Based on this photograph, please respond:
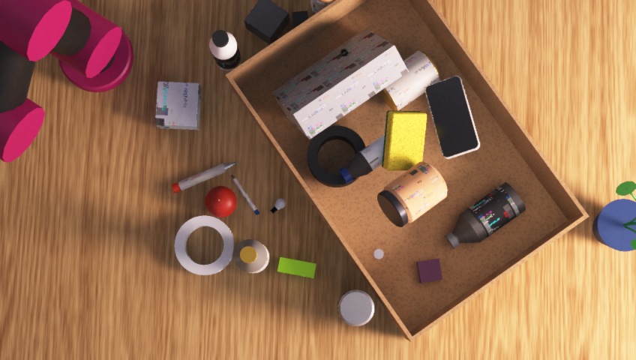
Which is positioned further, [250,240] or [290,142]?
[290,142]

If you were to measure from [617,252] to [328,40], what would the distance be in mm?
704

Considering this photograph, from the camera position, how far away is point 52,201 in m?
1.912

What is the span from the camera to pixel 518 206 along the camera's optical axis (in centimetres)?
184.4

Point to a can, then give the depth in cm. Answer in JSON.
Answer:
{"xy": [355, 307], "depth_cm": 176.6}

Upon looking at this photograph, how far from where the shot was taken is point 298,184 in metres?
1.915

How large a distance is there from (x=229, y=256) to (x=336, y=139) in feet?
1.018

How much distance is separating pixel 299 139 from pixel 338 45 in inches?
8.11

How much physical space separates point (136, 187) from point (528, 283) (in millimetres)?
788

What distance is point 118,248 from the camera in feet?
6.238

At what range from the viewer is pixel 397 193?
174.2cm

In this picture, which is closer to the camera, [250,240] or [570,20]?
[250,240]

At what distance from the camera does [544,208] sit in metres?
1.905

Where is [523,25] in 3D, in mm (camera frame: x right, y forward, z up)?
(411, 1950, 309)

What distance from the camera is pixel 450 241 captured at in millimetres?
1850

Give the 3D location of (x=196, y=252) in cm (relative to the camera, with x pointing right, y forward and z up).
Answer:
(-23.6, 190.0, -14.1)

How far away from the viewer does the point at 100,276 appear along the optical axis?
189.5 centimetres
